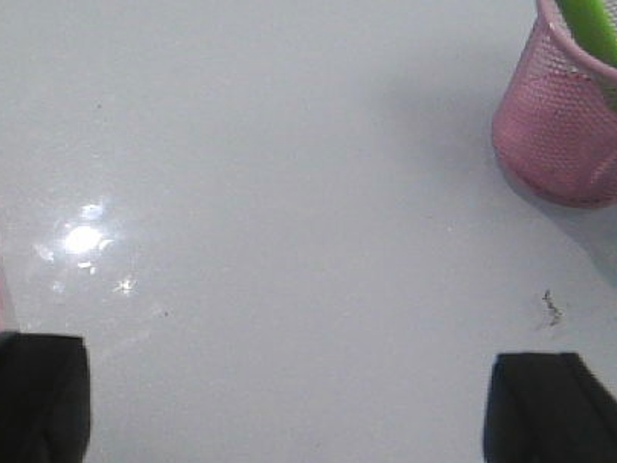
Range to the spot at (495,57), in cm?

41.8

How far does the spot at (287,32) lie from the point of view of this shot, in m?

0.425

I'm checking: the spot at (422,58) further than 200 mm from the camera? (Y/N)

Y.

